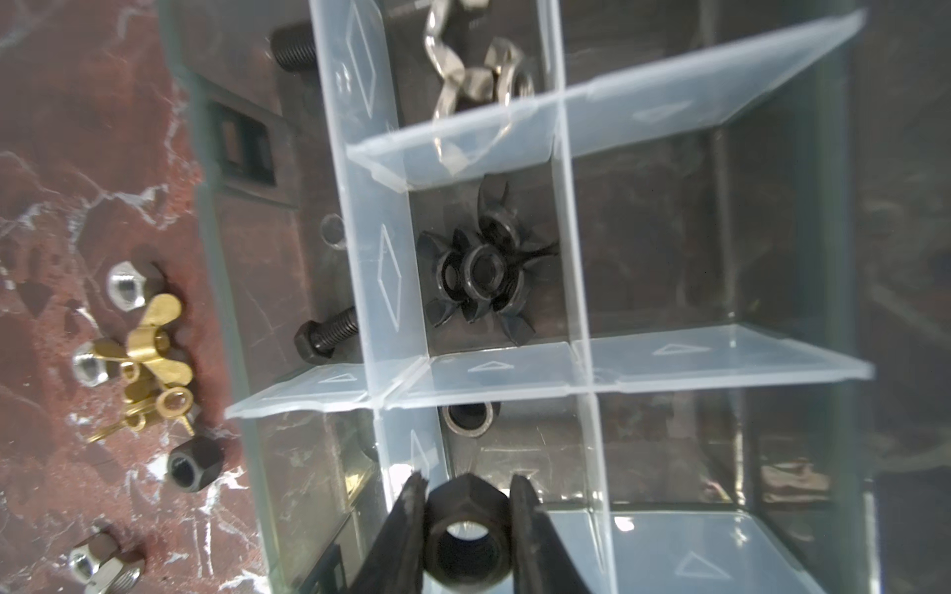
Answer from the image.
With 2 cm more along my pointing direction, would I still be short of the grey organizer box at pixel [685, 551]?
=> No
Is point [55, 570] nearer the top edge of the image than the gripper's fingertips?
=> No
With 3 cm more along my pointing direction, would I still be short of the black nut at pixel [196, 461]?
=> Yes
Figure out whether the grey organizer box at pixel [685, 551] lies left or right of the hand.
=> Right
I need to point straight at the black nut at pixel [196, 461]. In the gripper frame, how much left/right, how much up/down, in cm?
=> Left 14.4 cm, then down 6.8 cm
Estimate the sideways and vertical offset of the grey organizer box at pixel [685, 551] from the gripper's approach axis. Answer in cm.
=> Right 8.4 cm, then down 4.7 cm
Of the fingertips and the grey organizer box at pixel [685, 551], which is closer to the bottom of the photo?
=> The grey organizer box at pixel [685, 551]
